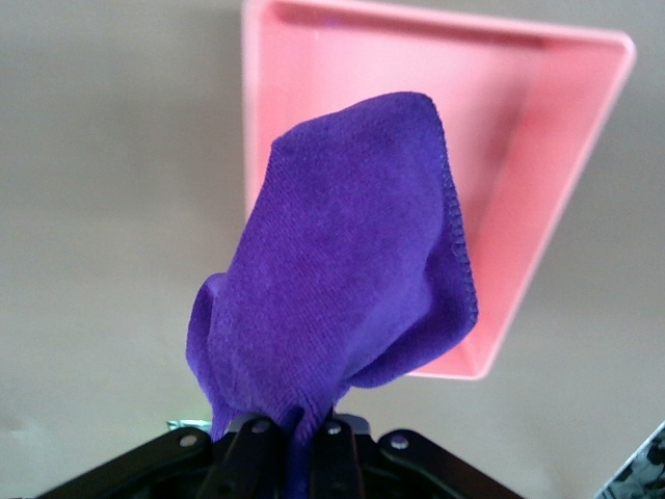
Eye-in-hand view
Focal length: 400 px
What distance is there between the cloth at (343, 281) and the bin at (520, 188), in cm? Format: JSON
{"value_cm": 28.1}
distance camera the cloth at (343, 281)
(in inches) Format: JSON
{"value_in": 5.7}
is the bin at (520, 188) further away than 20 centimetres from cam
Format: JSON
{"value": true}
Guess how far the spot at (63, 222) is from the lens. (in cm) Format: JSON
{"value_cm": 42.9}
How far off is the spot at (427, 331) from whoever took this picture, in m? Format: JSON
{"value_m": 0.173}
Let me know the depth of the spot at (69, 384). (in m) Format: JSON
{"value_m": 0.575}
